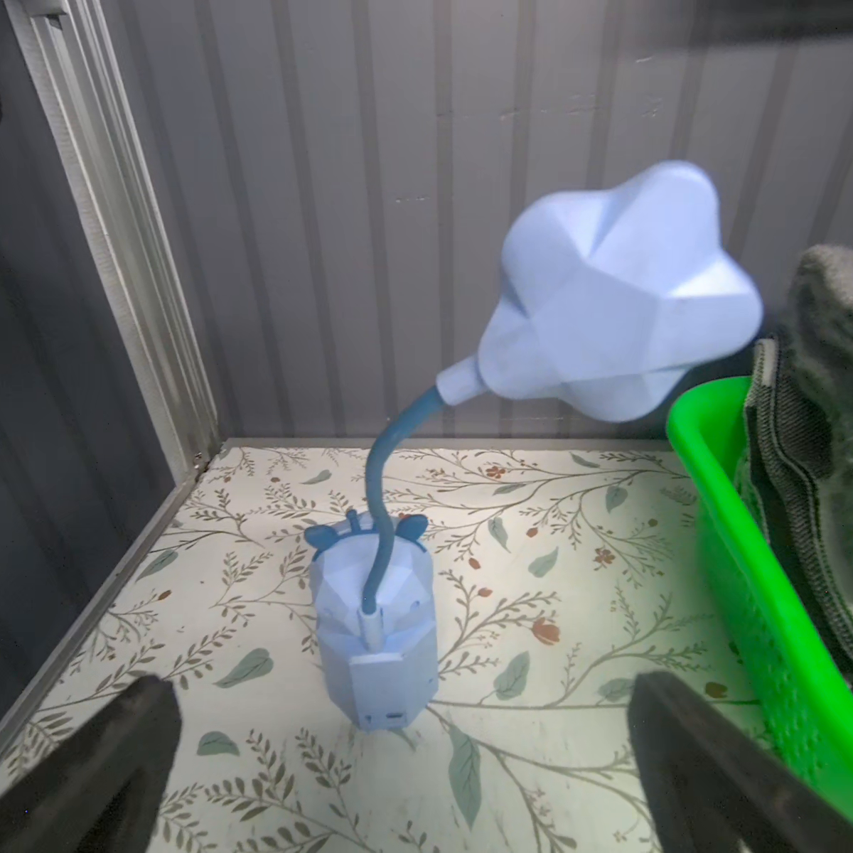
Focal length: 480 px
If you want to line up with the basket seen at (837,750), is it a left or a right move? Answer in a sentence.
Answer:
From the hand's current position, the basket seen at (837,750) is to the right.
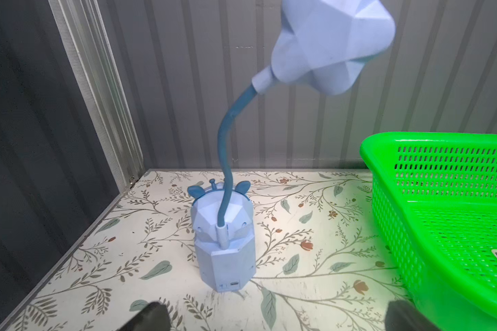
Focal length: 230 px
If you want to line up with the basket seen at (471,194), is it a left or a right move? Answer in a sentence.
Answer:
From the hand's current position, the basket seen at (471,194) is to the right.
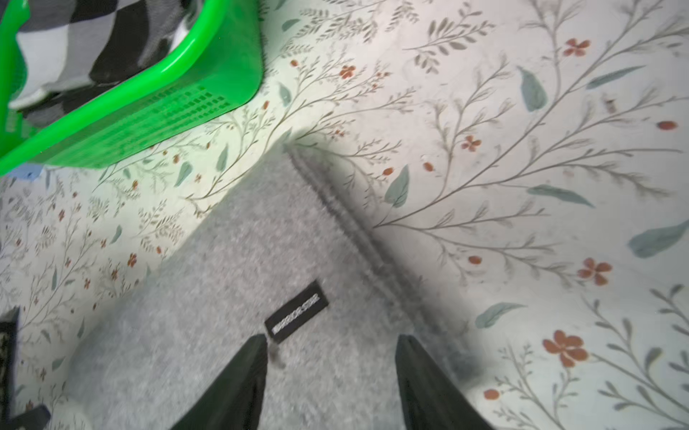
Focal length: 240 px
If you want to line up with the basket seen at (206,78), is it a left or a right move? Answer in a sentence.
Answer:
From the hand's current position, the basket seen at (206,78) is to the left.
